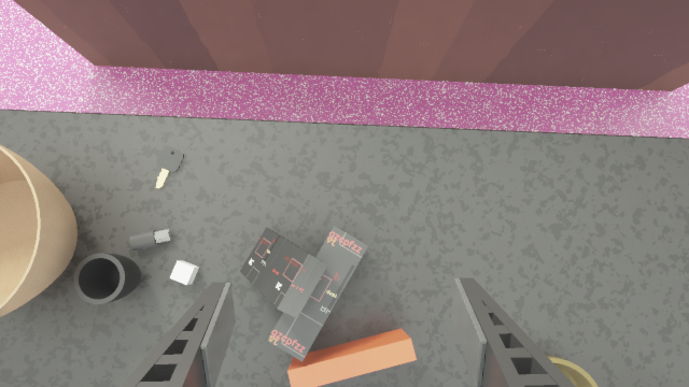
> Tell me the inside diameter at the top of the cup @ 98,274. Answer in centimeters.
3.8 cm
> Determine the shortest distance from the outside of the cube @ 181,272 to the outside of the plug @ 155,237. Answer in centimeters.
2.5 cm
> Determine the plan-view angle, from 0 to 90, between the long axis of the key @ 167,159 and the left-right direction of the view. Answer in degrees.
68 degrees
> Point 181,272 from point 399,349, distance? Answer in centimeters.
23.2 cm
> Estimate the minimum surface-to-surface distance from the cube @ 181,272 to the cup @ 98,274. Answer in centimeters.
3.1 cm
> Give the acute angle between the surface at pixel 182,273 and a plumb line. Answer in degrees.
90 degrees
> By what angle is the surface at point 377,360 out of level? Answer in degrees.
0 degrees
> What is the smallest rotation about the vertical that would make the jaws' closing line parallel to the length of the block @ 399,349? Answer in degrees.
13 degrees
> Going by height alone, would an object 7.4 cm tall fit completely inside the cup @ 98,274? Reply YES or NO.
NO
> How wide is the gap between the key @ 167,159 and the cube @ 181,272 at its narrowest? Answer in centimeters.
8.3 cm
